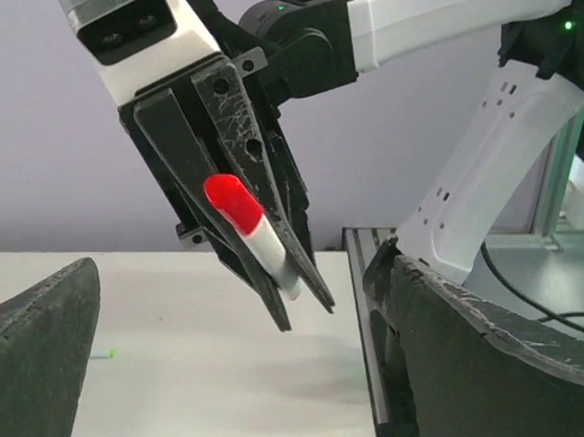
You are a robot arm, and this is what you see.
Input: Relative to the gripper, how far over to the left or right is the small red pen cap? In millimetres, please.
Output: left by 6 millimeters
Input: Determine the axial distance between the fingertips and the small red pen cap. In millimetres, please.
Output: roughly 31 millimeters
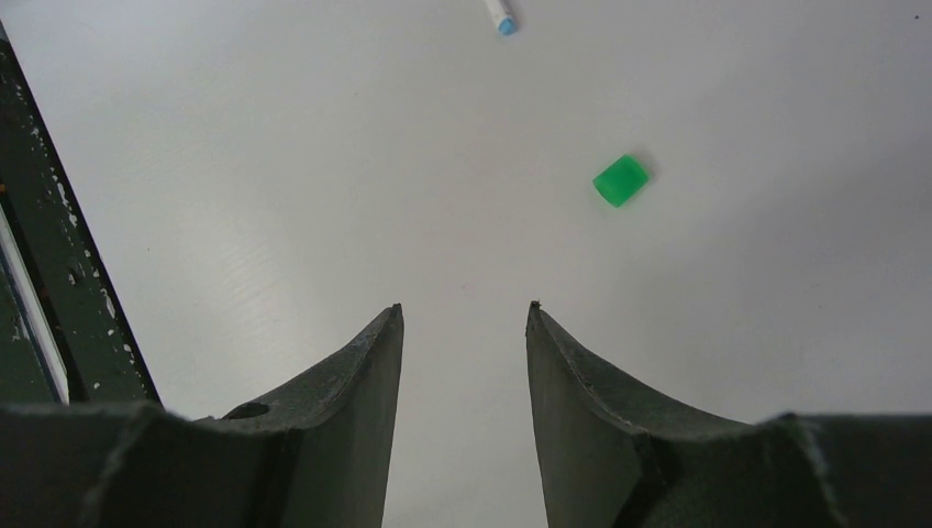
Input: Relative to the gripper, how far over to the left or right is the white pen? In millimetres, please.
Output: right by 27 millimeters
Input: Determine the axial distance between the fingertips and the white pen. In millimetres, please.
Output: roughly 284 millimeters
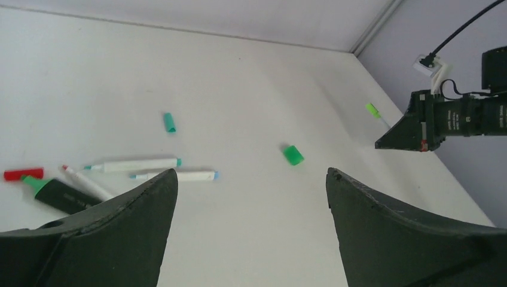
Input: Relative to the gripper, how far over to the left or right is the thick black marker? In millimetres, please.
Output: left by 204 millimeters
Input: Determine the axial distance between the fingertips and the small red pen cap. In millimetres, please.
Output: roughly 63 millimeters
